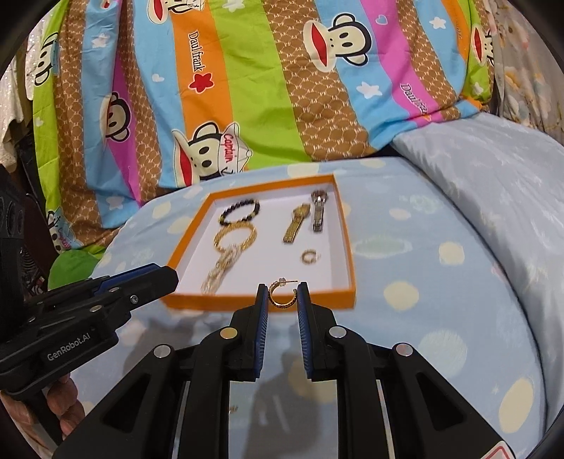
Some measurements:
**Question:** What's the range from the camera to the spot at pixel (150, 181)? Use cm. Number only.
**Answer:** 52.9

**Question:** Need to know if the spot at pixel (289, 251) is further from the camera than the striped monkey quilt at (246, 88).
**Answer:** No

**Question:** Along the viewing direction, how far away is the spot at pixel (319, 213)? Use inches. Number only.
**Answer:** 11.3

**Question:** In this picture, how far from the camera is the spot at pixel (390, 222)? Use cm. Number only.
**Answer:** 25.4

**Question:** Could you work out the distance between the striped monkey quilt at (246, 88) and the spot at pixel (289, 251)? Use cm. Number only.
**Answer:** 45.1

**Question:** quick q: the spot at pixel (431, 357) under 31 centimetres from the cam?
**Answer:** Yes

